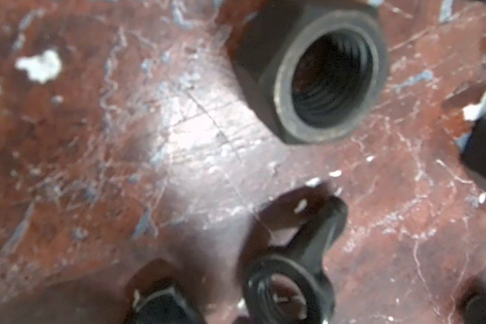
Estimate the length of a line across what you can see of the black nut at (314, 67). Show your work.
Physical size ≈ 2.6 cm
Opposite edges: (234, 71), (387, 64)
Size in pixels = √((387 − 234)² + (71 − 64)²) = 153 px
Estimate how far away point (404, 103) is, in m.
0.10
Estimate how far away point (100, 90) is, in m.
0.07
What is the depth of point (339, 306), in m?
0.12
